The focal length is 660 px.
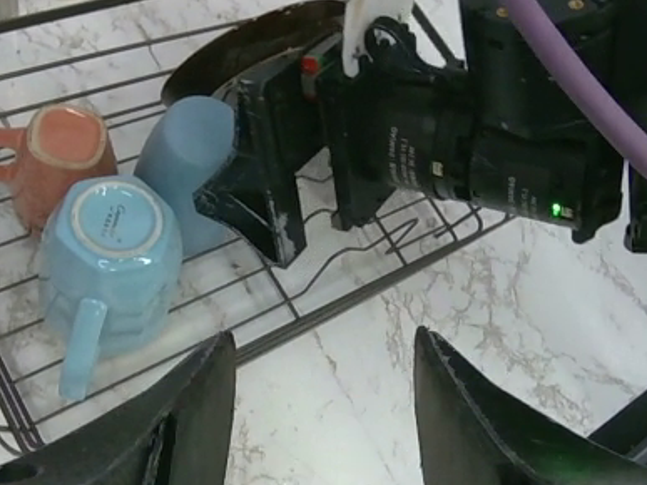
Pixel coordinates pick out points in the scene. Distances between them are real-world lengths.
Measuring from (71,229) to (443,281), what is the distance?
0.332 m

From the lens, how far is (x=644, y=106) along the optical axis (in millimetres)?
230

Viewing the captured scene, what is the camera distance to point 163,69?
0.570 metres

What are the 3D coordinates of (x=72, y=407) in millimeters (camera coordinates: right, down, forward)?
(-164, 108, 425)

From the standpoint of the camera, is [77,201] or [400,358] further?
[400,358]

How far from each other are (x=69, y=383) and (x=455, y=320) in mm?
319

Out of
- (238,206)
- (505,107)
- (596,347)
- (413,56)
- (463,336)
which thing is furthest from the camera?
(596,347)

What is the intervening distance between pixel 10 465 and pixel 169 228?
11.40 inches

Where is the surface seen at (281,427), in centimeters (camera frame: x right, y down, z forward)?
(-3.0, 13.3, 46.6)

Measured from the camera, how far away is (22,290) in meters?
0.449

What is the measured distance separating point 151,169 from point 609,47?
280mm

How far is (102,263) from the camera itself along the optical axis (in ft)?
1.103

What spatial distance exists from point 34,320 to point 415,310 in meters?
0.292

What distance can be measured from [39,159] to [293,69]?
17.7 centimetres

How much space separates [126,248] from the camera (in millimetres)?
344

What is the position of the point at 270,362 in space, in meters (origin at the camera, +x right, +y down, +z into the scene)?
(-0.040, 0.089, 0.485)

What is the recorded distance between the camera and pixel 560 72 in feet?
0.624

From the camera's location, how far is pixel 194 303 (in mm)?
486

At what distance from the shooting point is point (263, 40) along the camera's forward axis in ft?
1.448

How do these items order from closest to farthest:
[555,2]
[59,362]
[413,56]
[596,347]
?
[555,2] → [413,56] → [59,362] → [596,347]

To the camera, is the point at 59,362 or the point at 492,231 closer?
the point at 59,362

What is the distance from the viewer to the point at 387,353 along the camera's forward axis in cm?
52.0

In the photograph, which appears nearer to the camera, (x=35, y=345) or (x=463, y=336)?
(x=35, y=345)
